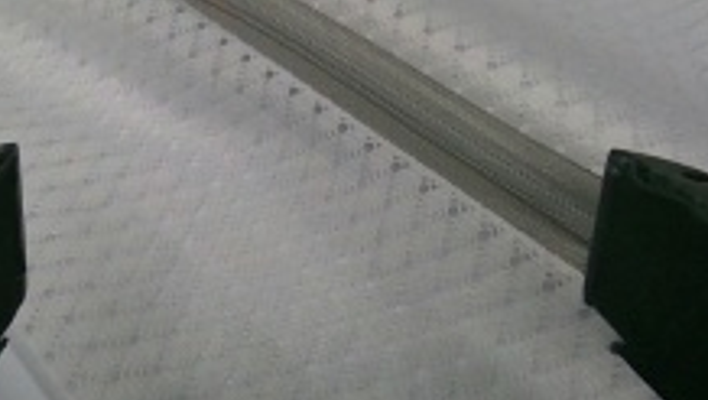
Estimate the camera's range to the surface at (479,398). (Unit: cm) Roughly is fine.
12 cm
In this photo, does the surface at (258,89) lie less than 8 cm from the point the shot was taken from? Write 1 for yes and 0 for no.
0
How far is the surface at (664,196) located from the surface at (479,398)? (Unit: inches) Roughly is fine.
2 in
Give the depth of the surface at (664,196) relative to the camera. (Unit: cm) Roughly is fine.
9 cm
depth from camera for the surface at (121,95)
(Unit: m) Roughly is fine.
0.15 m
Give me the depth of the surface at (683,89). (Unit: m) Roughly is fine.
0.16 m
